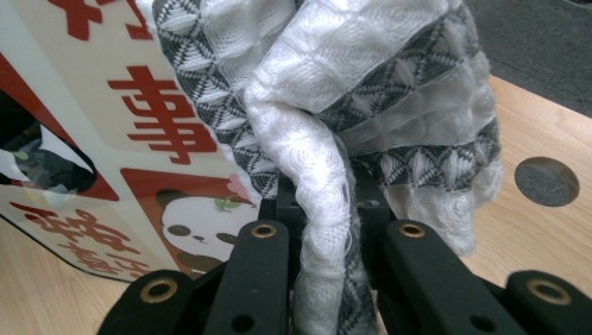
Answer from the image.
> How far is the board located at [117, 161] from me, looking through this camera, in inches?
about 5.9 in
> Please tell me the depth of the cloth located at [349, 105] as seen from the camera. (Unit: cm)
about 7.5 cm
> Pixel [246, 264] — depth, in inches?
about 2.4 in
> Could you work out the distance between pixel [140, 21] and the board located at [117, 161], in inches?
about 3.4 in
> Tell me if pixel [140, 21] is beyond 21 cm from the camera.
no
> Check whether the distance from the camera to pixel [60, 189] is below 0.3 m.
yes
